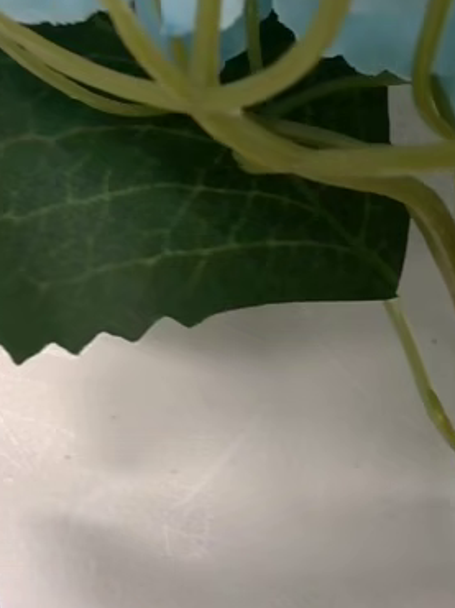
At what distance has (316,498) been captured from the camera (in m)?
0.13

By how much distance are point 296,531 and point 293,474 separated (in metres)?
0.01

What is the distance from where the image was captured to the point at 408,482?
0.12 m

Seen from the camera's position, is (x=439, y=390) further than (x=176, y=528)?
No

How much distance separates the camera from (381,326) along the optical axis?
0.11m

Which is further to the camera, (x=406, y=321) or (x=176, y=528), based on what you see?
(x=176, y=528)

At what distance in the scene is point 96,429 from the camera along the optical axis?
5.06 inches

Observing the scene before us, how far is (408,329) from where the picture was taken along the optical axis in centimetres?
10.9

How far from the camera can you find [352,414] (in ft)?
0.39

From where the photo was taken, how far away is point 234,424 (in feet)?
0.40

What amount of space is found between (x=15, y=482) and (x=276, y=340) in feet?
0.21

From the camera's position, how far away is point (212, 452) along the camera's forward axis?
4.95 inches

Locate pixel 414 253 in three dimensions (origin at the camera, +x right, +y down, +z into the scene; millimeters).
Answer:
(30, -8, 102)

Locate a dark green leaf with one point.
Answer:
[127,189]

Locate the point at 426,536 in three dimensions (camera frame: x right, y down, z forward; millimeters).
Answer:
(39, 45, 125)

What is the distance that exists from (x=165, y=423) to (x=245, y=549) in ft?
0.11

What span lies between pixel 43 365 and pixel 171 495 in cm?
3.6
